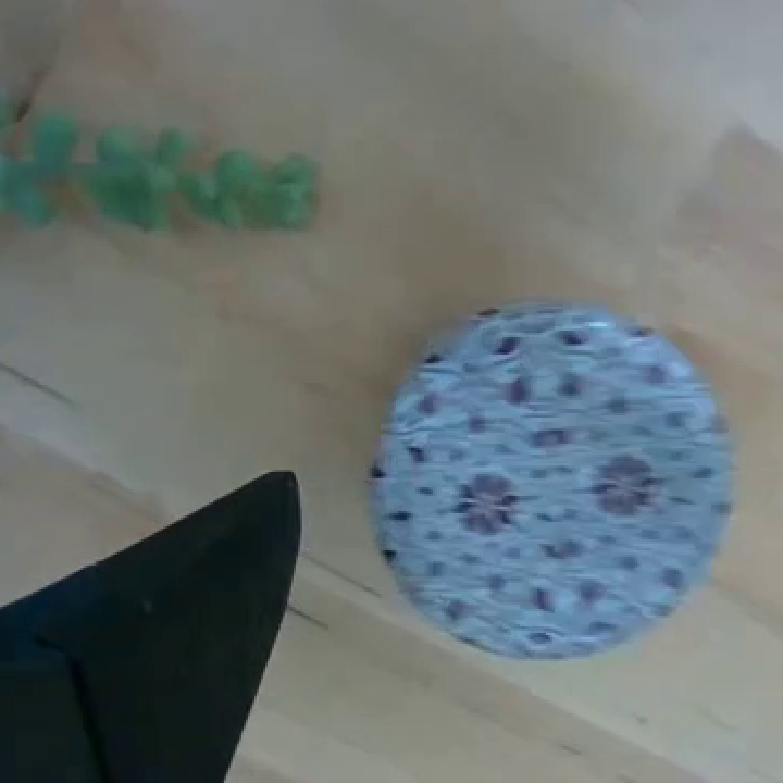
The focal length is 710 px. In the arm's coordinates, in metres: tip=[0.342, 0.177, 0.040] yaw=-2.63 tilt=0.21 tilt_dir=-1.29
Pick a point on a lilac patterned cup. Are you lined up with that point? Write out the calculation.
Lilac patterned cup: pixel (553, 481)
Where the gripper would land: (561, 498)
Error right in the picture ≈ -0.002 m
Error up in the picture ≈ 0.003 m
Picture right, in the arm's axes = (cos(yaw), sin(yaw)) = (cos(-2.63), sin(-2.63)) = (-0.872, -0.490)
Picture up, in the arm's axes = (-sin(yaw), cos(yaw)) = (0.490, -0.872)
Move = error right × picture right + error up × picture up = -0.002 × (-0.872, -0.490) + 0.003 × (0.490, -0.872) = (0.003, -0.002) m
New position = tip + move = (0.342, 0.177) + (0.003, -0.002) = (0.345, 0.175) m
Length of the move = √(0.003² + (-0.002)²) = 0.004 m
Lined up (within 0.02 m)? 0.004 < 0.02, so yes
